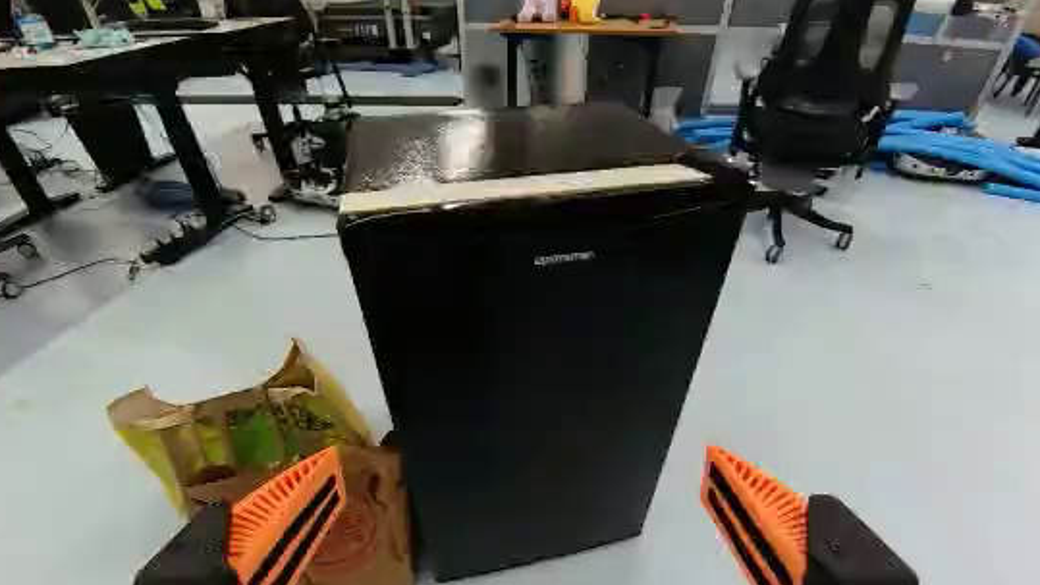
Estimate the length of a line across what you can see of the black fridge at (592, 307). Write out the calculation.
Actual size ~ 44.2 cm
Endpoints: (375, 356), (723, 279)
Size in the image = sqrt((723 - 375)**2 + (356 - 279)**2) = 356 px
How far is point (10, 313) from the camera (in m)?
1.690
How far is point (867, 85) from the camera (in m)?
1.605
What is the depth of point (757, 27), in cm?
270.6
